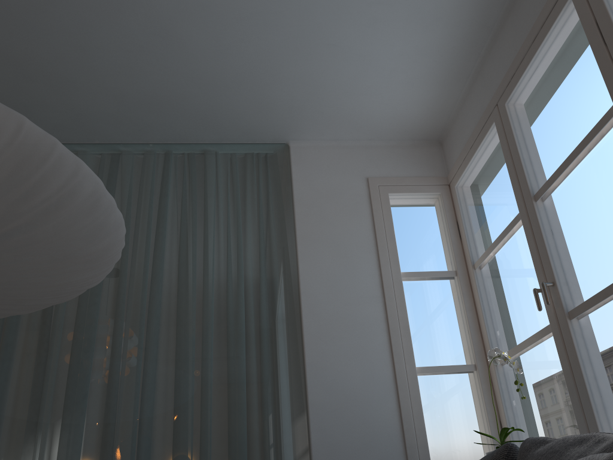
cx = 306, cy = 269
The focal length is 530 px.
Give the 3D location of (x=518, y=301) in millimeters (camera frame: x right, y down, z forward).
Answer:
(10644, 1596, 26626)

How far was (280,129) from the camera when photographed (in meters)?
3.08

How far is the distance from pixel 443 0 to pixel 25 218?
199 centimetres

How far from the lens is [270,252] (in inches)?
114

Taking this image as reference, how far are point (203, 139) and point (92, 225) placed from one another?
1.72 m

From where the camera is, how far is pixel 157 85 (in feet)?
8.90

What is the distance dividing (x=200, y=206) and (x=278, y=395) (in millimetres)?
1141

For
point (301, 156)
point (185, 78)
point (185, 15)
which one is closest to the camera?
point (185, 15)

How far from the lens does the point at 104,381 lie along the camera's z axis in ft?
8.27

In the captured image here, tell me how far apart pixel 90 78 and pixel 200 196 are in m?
0.80

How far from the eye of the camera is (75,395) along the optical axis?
248 cm

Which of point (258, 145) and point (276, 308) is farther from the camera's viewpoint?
point (258, 145)

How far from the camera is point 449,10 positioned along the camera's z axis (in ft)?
7.94

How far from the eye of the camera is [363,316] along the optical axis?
9.11ft

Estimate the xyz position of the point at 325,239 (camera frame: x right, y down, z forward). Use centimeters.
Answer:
(11, -17, 295)

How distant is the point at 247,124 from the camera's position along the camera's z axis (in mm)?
3030

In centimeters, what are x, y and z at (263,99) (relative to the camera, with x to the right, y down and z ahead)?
(-23, -92, 286)

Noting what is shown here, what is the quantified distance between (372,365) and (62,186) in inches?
69.6

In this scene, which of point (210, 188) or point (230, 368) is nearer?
point (230, 368)

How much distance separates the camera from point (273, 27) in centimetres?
244

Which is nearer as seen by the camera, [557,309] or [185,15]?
[557,309]

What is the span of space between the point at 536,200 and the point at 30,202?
1.91 metres

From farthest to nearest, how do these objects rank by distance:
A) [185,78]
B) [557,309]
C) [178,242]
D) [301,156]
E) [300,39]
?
[301,156] > [178,242] > [185,78] > [300,39] > [557,309]
